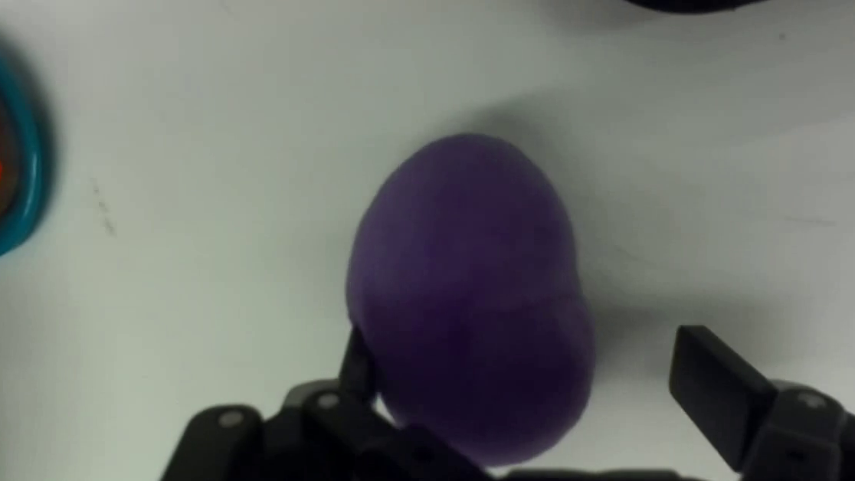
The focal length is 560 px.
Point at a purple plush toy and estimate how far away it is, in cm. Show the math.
Pixel: (467, 307)
Opposite edges: (433, 142), (501, 464)
Size in pixels = √((501 − 433)² + (464 − 142)²) = 329 px
True size ≈ 8.5 cm
Distance = focal length × true size ÷ size in pixels = 560 × 8.5 ÷ 329 = 14.5 cm
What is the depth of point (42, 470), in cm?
26.0
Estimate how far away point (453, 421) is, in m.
0.137
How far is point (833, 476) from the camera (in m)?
0.088
